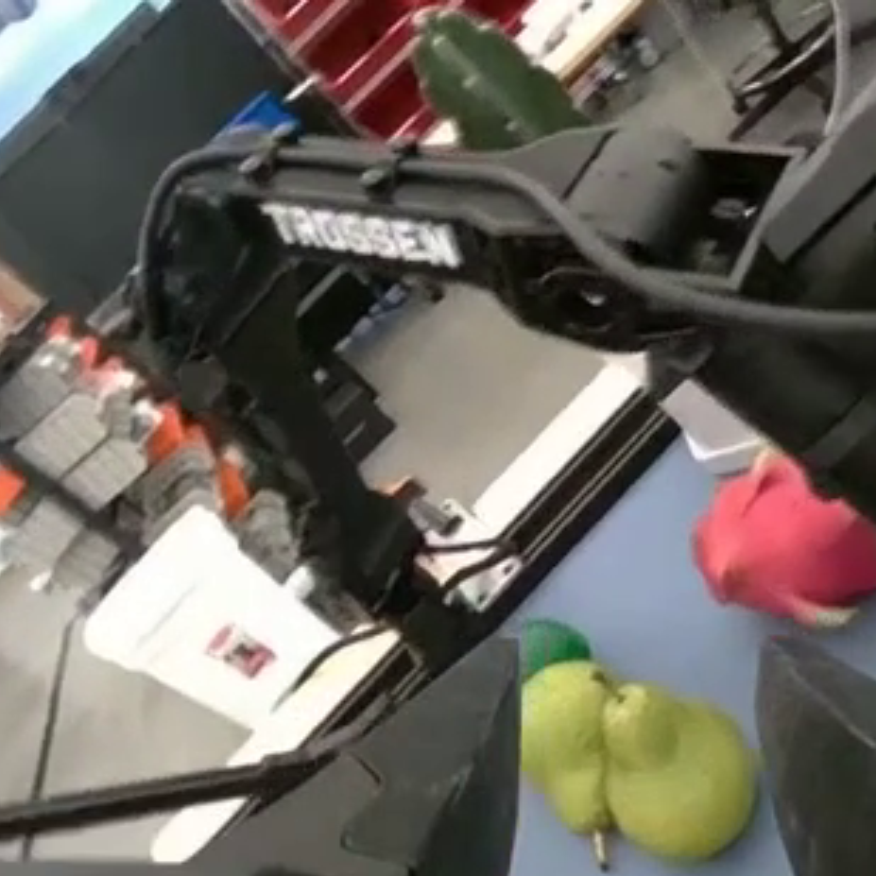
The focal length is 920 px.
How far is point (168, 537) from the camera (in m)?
2.420
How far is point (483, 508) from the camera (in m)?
0.870
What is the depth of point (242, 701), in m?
2.458
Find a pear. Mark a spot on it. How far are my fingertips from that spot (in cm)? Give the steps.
Where the fingertips would meet: pixel (637, 672), depth ≈ 10.9 cm
Pear: pixel (678, 755), depth ≈ 44.6 cm
Forward = object depth - fingertip depth = 44.6 - 10.9 = 33.7 cm
Right of the fingertips ≈ 5.3 cm
Down from the fingertips ≈ 9.8 cm
Distance = √(forward² + right² + down²) = √(33.7² + 5.3² + 9.8²) = 35.5 cm
